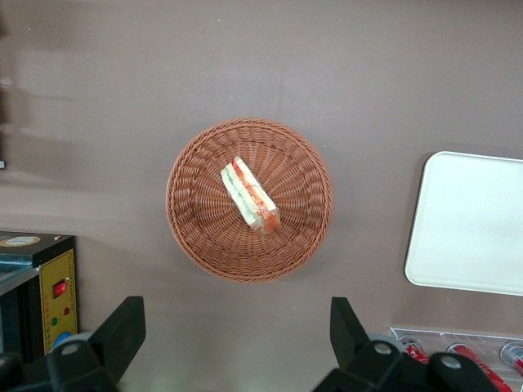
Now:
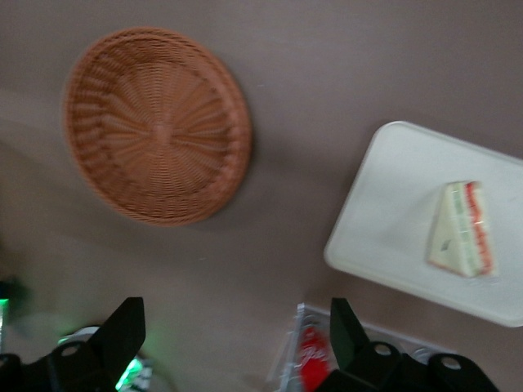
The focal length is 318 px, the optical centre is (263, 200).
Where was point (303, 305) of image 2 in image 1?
[393, 328]
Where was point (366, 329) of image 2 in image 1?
[455, 337]
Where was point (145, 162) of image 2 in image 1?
[235, 229]
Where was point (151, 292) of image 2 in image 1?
[247, 352]
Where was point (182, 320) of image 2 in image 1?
[282, 374]
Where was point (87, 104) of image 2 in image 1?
[182, 190]
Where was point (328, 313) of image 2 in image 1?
[417, 330]
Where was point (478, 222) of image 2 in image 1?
out of view
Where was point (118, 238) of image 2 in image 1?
[211, 306]
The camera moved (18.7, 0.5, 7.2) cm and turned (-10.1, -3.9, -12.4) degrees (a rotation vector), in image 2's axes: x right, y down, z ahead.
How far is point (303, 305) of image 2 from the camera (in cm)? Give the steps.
Match in image 1: (393, 328)
Lens distortion: small
Corrected for the turn = (393, 328) rotated by (10.1, 3.9, 12.4) degrees = (386, 295)
Disparity in x = 386 - 303 = 83 px
Pixels from centre = 386 - 263 = 123 px
Depth = (focal length * move right - pixels from centre * move ahead) / disparity = (318 * 18.7 - 123 * 7.2) / 83 = (5946.6 - 885.6) / 83 = 5061 / 83 = 61.0 cm
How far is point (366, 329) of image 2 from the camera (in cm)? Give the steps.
Match in image 1: (455, 337)
Lens distortion: small
Corrected for the turn = (455, 337) rotated by (10.1, 3.9, 12.4) degrees = (443, 317)
Disparity in x = 443 - 366 = 77 px
Pixels from centre = 443 - 263 = 180 px
Depth = (focal length * move right - pixels from centre * move ahead) / disparity = (318 * 18.7 - 180 * 7.2) / 77 = (5946.6 - 1296) / 77 = 4650.6 / 77 = 60.4 cm
